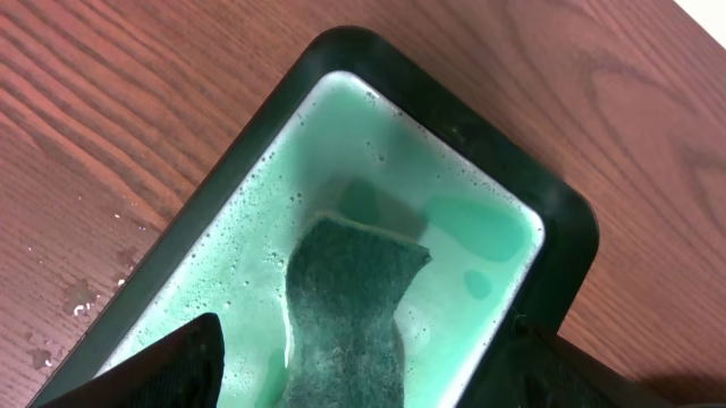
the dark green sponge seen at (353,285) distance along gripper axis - 7.2 centimetres
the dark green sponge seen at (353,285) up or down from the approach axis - down
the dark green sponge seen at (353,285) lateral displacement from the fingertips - left by 0.5 centimetres
